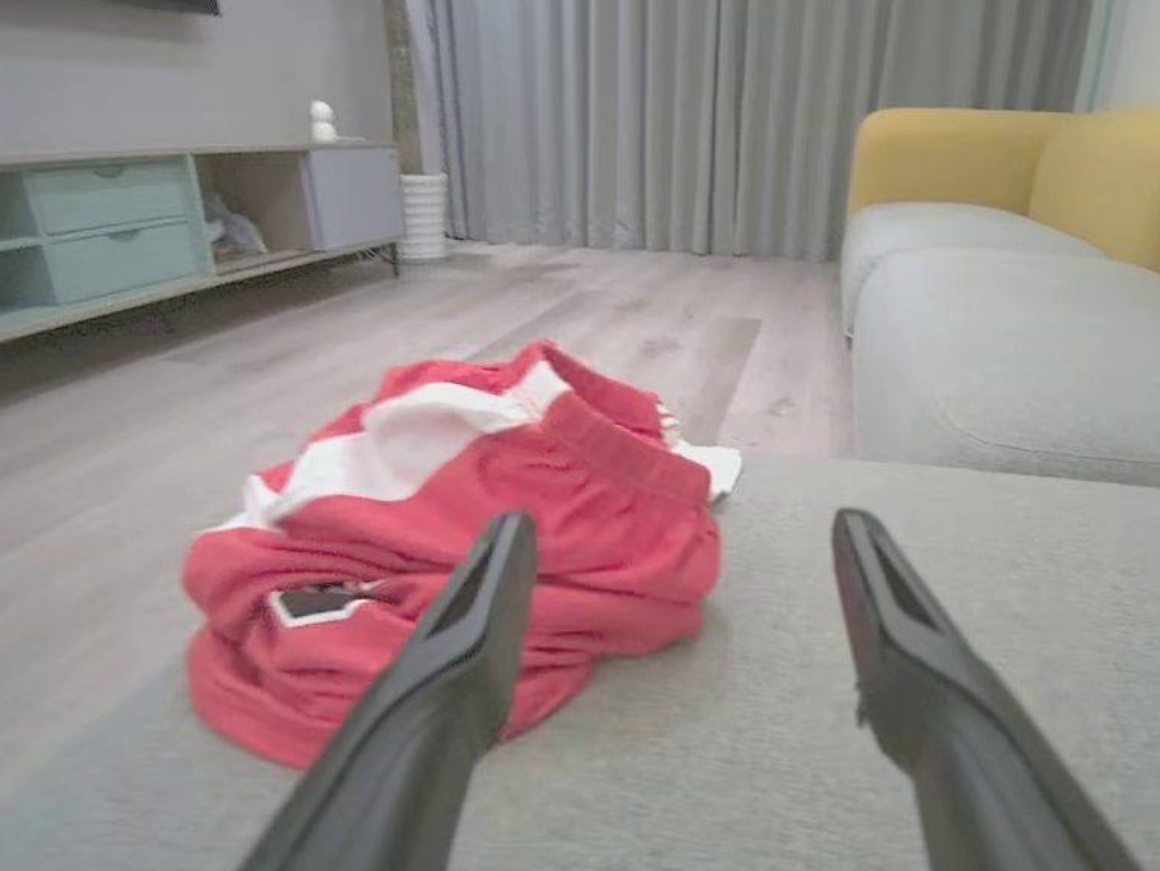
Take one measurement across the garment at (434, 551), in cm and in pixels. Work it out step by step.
Actual span ≈ 19.9 cm
Edges: (187, 589), (708, 511)
Apparent span = √((708 − 187)² + (589 − 511)²) = 527 px
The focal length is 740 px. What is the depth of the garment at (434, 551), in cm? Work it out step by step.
Depth = focal length × actual span ÷ apparent span = 740 × 19.9 ÷ 527 = 27.9 cm
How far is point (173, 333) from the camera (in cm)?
212.5
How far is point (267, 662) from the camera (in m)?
0.251
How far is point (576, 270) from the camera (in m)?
3.193
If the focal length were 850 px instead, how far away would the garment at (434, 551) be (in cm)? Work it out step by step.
Depth = focal length × actual span ÷ apparent span = 850 × 19.9 ÷ 527 = 32.1 cm
